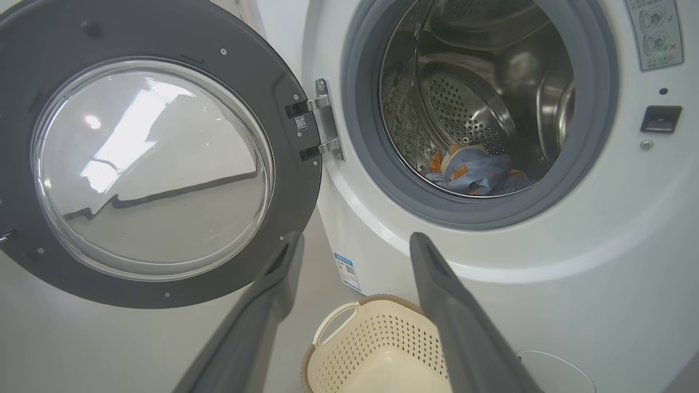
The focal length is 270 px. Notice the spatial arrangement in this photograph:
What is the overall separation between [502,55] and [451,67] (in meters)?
0.100

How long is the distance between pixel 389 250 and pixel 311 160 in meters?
0.212

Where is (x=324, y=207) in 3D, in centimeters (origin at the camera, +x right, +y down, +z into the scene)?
(-4.7, 2.4, 56.9)

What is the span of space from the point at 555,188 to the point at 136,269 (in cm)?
52.5

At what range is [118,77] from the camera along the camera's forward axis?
11.32 inches

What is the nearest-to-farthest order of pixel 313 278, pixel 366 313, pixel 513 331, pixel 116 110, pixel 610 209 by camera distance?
1. pixel 610 209
2. pixel 116 110
3. pixel 513 331
4. pixel 366 313
5. pixel 313 278

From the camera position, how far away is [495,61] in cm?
51.0

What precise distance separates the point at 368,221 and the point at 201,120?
12.06 inches

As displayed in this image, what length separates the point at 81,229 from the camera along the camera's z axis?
0.309 meters

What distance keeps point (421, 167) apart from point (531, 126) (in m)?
0.228

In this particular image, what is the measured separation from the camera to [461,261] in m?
0.396

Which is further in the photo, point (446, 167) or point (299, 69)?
point (446, 167)

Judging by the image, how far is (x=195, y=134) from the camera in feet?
1.099

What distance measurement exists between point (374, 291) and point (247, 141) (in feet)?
1.376

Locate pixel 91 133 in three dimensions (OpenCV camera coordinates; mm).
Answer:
(-285, -71, 286)

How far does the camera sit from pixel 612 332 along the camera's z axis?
27.3 cm

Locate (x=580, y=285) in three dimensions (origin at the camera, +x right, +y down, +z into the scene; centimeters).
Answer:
(25.2, 9.6, 27.5)

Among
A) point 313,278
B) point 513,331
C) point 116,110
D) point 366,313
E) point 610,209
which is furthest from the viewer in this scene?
point 313,278

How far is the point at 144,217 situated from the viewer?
33.9cm

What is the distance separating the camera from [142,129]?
1.005ft

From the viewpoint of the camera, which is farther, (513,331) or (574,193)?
(513,331)

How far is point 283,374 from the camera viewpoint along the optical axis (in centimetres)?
51.6

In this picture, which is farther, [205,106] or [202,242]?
[202,242]
